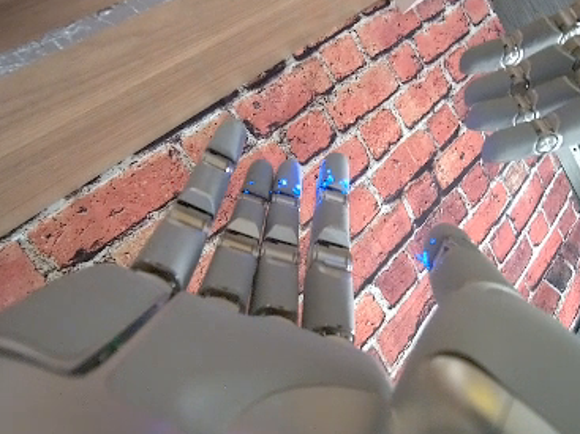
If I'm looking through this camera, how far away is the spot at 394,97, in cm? Around 65.8 cm
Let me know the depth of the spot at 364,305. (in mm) Around 564 mm
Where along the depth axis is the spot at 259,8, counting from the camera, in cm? Around 34.9 cm
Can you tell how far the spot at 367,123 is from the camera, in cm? Around 62.1 cm
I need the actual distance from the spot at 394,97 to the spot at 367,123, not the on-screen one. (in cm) Around 8.9 cm
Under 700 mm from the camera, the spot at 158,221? Yes
